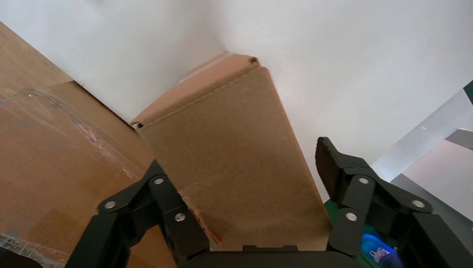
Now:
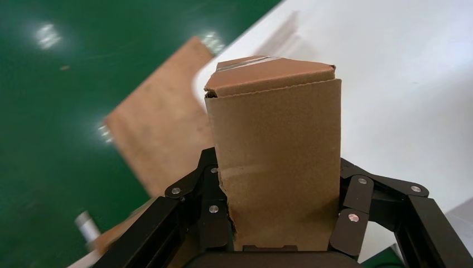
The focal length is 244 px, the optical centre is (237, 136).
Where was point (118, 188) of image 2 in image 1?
out of view
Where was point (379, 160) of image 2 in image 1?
[327, 87]
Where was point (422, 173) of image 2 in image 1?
[383, 96]
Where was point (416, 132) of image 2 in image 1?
[378, 31]
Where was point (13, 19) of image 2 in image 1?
out of view
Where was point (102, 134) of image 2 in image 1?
out of view
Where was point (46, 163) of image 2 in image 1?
out of view
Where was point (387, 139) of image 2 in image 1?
[337, 50]
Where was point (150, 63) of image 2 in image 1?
out of view
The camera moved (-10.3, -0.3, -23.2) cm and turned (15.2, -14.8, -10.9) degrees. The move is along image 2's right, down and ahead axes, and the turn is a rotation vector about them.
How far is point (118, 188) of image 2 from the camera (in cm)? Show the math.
In image 1: out of view, so can't triangulate
Estimated depth ≈ 60.7 cm
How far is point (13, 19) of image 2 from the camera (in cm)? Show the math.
In image 1: out of view, so can't triangulate
Estimated depth ≈ 55.8 cm
